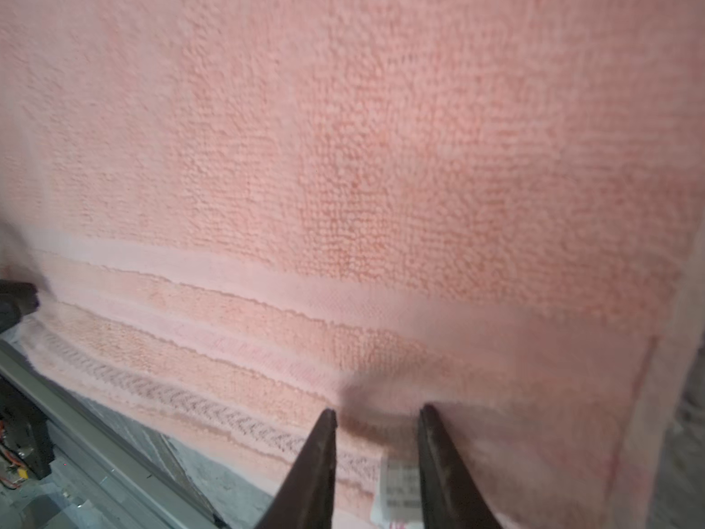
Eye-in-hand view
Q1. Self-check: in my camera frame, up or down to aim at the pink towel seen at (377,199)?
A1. Up

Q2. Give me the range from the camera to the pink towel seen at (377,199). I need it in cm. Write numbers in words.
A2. Eight centimetres

